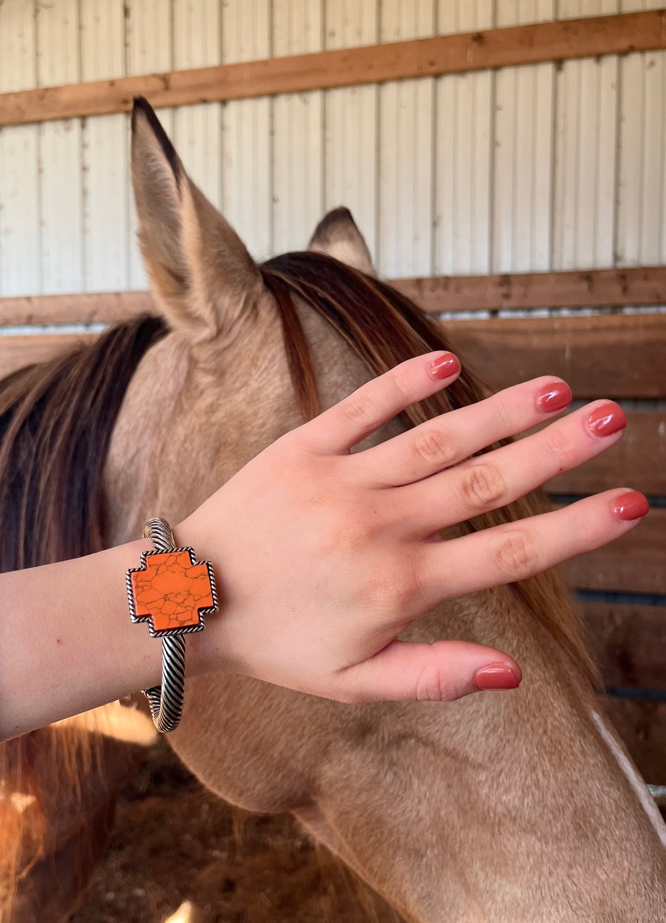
Is the orange cross stone @ (171, 591)'s width under 2.3 cm? Answer in JSON.
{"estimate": false}
Find the depth of the orange cross stone @ (171, 591). I need it in centimeters. Answer in JSON.
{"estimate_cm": 32.1}
